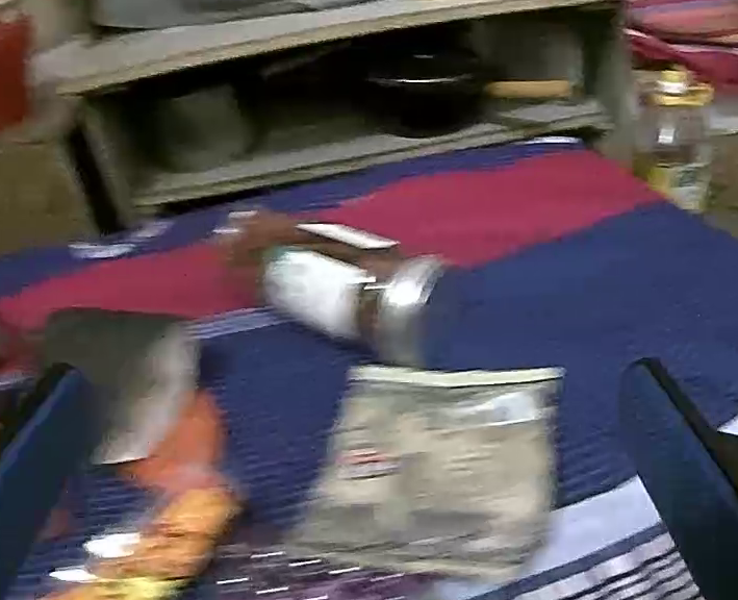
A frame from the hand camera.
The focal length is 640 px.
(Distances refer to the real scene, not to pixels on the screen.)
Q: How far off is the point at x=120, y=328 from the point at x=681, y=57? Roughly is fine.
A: 53 inches
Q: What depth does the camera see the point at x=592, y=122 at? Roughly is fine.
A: 35 inches
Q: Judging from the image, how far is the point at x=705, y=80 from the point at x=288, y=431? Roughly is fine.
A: 53 inches
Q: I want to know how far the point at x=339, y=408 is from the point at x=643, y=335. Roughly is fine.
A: 6 inches
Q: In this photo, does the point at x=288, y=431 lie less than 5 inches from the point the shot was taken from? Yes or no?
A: no
